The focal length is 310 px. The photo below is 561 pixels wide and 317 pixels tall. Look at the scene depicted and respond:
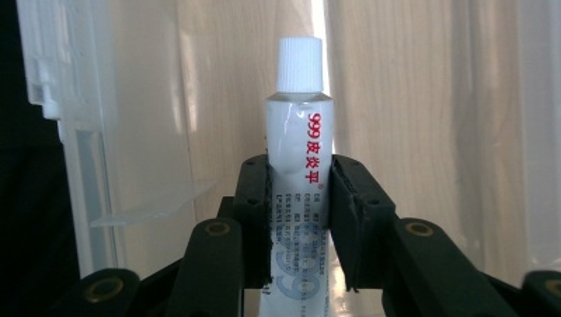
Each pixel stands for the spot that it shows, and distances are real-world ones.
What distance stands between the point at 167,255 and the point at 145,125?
80 millimetres

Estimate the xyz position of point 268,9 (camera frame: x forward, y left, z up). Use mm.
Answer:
(181, 7, 89)

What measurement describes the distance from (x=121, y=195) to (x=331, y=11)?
16.7 cm

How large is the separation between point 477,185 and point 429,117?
5.3 centimetres

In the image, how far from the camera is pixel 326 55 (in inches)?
7.24

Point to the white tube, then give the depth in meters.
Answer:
(299, 167), 0.092 meters

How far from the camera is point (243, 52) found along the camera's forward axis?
0.181 meters

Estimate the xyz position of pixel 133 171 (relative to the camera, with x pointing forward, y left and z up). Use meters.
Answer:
(0.179, 0.088, -0.008)

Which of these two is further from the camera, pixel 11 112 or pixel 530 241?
pixel 530 241

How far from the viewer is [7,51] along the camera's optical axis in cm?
17.2

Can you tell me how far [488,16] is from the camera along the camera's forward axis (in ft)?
0.617

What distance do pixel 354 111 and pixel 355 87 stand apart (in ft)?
0.047

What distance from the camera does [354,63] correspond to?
0.185m

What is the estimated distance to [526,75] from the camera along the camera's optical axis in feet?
0.625

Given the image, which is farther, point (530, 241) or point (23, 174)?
point (530, 241)

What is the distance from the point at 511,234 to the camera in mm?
194

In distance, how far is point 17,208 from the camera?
0.174 m
